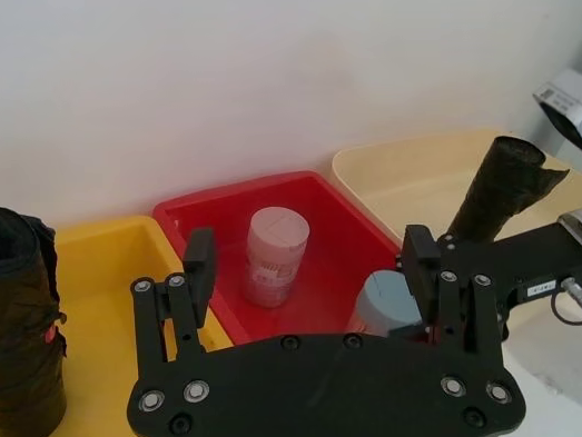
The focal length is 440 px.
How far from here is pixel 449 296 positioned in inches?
5.67

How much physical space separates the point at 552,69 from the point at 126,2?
0.80m

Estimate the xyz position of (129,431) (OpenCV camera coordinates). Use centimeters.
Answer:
(-10.7, 14.1, 29.4)

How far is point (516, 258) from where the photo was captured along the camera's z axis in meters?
0.29

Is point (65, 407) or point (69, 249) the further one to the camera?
point (69, 249)

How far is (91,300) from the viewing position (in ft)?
1.20

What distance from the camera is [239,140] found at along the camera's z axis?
0.40 metres

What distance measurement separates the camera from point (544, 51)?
72.3cm

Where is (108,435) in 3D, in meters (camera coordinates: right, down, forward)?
(-0.118, 0.141, 0.289)

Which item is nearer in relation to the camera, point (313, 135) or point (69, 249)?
point (69, 249)

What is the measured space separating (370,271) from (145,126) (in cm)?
24.8

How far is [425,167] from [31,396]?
21.73 inches

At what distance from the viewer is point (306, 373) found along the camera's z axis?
0.11 m

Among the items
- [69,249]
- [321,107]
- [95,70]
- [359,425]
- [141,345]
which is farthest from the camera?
[321,107]

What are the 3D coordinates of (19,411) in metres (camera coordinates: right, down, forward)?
(-0.146, 0.104, 0.240)

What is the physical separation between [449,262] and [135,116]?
9.78 inches

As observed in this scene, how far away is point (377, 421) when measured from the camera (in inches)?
3.86

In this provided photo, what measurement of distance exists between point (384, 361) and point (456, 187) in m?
0.62

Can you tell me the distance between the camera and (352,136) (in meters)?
0.51

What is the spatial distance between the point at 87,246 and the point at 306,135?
23.7 centimetres

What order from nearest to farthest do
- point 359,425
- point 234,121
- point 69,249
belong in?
point 359,425 < point 69,249 < point 234,121

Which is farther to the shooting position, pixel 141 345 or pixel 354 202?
pixel 354 202

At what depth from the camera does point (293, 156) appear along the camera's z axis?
18.21 inches
